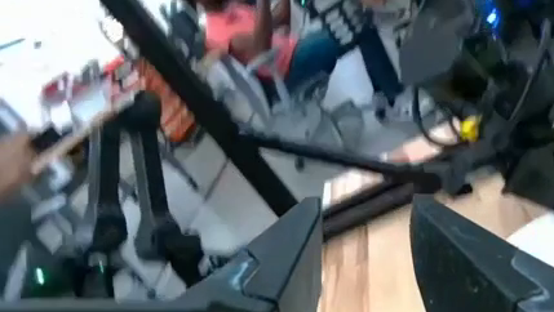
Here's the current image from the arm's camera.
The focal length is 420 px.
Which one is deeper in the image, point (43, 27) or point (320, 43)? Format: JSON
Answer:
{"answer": "point (43, 27)"}
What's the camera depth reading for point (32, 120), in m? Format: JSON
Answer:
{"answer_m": 3.17}
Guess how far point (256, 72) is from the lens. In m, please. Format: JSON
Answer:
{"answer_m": 2.81}
